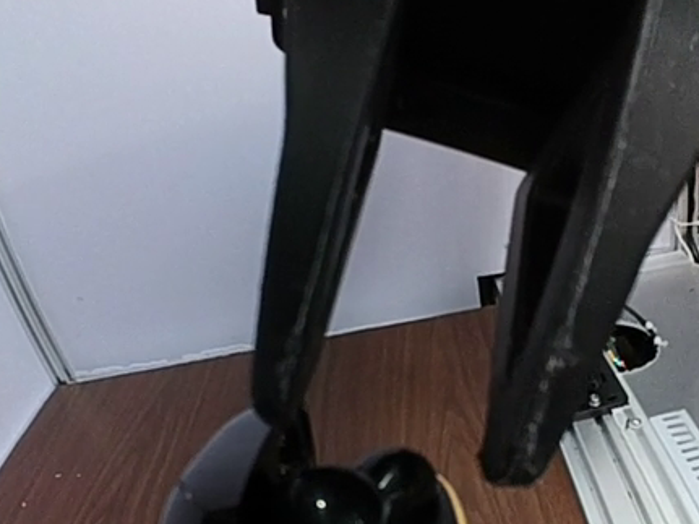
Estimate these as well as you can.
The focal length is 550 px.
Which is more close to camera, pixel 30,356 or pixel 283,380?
pixel 283,380
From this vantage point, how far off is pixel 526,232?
0.097 m
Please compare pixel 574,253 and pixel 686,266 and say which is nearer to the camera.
pixel 574,253
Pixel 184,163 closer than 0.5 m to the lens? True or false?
false
